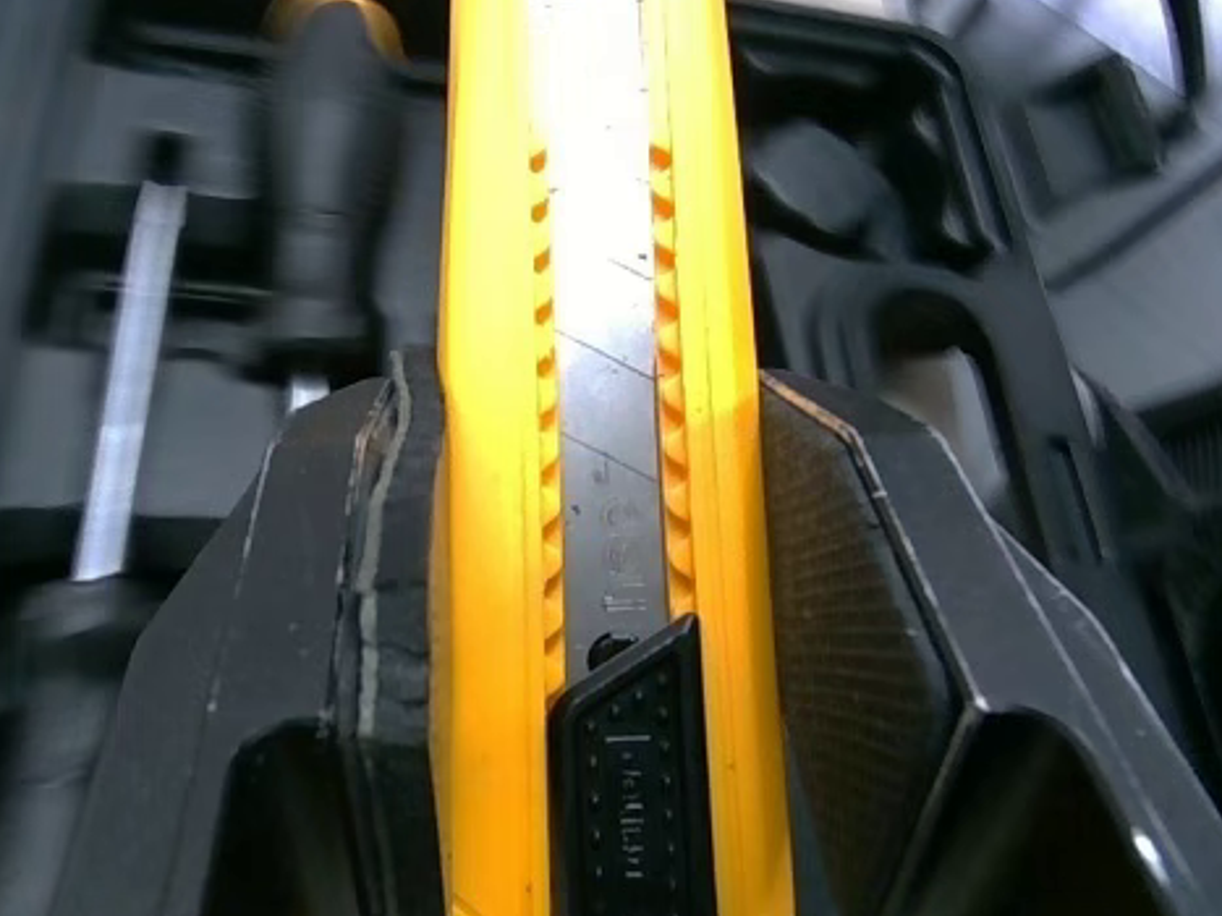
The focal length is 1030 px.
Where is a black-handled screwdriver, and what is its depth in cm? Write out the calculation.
Location: (333, 103)
Endpoints: (268, 193), (385, 198)
Apparent span = sqrt((385 - 268)^2 + (198 - 193)^2) = 117 px
Actual span ≈ 1.9 cm
Distance from the camera = focal length * actual span / apparent span = 1030 * 1.9 / 117 = 16.7 cm
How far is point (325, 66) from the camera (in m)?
0.176
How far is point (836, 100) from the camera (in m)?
0.211
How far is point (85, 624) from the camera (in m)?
0.133
